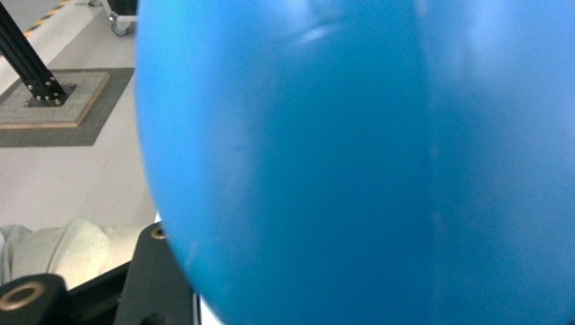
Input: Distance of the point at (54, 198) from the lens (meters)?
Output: 1.007 meters
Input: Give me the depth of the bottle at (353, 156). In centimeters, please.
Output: 4.4 centimeters
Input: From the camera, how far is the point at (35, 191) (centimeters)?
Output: 102.6 centimeters
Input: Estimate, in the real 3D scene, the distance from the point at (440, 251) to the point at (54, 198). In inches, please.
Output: 50.0 inches
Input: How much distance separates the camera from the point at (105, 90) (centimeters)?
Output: 140.4 centimeters
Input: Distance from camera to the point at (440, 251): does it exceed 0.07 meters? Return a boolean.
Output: false
